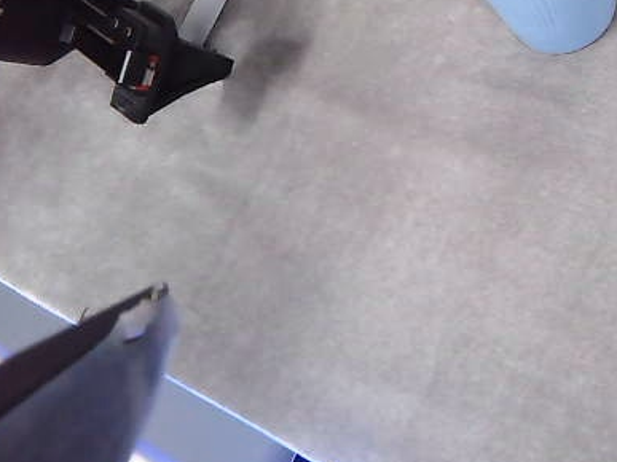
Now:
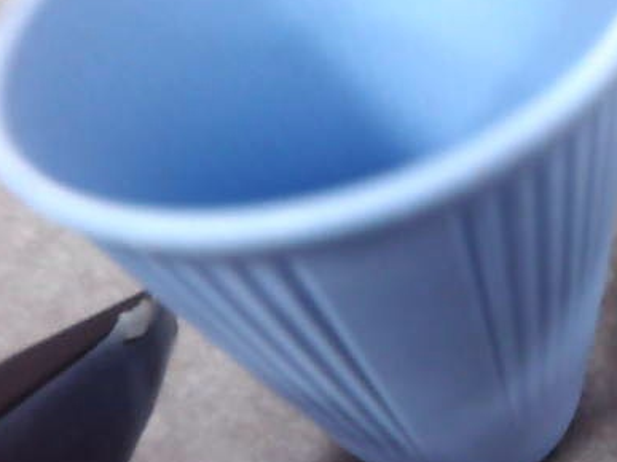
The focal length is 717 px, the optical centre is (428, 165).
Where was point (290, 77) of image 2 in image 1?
out of view
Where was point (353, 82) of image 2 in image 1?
out of view
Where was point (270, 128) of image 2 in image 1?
out of view
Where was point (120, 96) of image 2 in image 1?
out of view
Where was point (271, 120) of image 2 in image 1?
out of view
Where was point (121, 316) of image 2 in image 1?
on the gripper
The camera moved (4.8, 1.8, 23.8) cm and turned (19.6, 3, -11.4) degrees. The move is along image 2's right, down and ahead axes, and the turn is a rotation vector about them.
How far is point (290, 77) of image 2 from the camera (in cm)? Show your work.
Match in image 1: out of view, so can't triangulate
Depth ≈ 13.6 cm
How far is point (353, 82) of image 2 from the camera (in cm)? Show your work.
Match in image 1: out of view, so can't triangulate
Depth ≈ 14.5 cm
